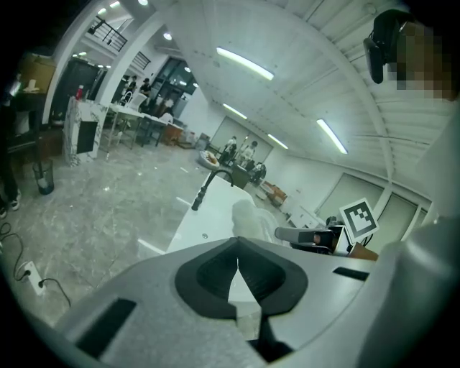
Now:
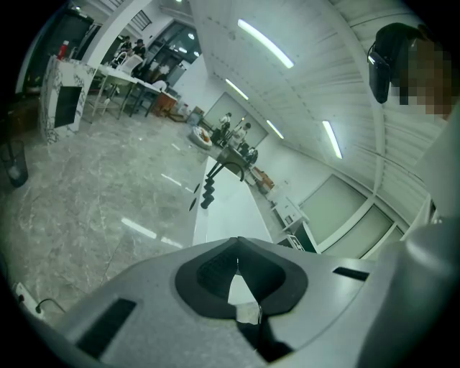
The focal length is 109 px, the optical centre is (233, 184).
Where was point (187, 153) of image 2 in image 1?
[195, 174]
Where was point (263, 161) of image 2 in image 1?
[273, 174]
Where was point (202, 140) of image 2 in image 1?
[209, 162]
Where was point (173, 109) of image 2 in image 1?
[181, 138]
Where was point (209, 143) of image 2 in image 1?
[216, 164]
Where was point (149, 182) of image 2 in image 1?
[158, 199]
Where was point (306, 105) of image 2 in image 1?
[299, 110]
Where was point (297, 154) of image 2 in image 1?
[305, 161]
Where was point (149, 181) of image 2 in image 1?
[158, 198]
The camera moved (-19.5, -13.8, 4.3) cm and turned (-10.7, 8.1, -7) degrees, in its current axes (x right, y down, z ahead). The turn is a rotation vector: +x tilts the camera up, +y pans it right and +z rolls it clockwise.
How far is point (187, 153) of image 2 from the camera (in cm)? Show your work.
Same point in image 1: (195, 174)
Lens distortion: small
Without the rotation = (195, 174) rotated by (10.7, -8.1, 7) degrees = (178, 145)
Shift in x = 178 − 187 = -9 px, too small to triangulate
Estimated depth ≈ 240.2 cm
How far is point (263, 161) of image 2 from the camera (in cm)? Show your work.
Same point in image 1: (273, 174)
Lens distortion: small
Without the rotation = (273, 174) rotated by (10.7, -8.1, 7) degrees = (259, 158)
Shift in x = 259 − 263 = -4 px, too small to triangulate
Estimated depth ≈ 636.4 cm
